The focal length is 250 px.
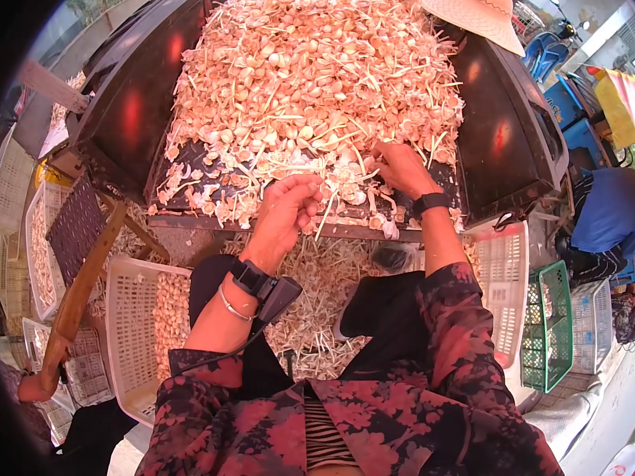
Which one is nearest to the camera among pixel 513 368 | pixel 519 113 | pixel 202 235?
pixel 519 113

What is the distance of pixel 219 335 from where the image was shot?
27.6cm

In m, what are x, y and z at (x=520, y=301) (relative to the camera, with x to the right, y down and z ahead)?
(0.582, 0.187, 0.513)

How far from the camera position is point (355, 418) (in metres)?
0.201

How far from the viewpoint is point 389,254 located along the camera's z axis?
0.639m

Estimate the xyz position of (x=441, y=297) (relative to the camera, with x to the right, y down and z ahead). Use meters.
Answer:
(0.164, 0.081, 0.290)

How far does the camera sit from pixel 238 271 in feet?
0.975

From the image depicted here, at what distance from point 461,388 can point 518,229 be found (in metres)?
0.628

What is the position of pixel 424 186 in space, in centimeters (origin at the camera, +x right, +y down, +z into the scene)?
(15.7, -7.7, 33.3)

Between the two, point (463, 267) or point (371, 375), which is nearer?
point (463, 267)

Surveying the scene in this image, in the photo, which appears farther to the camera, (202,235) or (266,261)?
(202,235)

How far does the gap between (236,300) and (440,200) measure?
318 mm

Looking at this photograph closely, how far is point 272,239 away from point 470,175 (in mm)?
392

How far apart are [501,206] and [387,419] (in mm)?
362

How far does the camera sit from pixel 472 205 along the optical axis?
1.295 feet

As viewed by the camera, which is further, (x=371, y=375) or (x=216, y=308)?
(x=371, y=375)

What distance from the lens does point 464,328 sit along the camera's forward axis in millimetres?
263

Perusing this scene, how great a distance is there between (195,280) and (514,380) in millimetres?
1234

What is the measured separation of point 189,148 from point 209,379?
393 mm

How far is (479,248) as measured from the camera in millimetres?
757

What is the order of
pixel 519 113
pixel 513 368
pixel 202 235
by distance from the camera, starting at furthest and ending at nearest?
1. pixel 513 368
2. pixel 202 235
3. pixel 519 113

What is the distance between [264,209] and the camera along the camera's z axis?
31.9cm

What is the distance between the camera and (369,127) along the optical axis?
0.423m
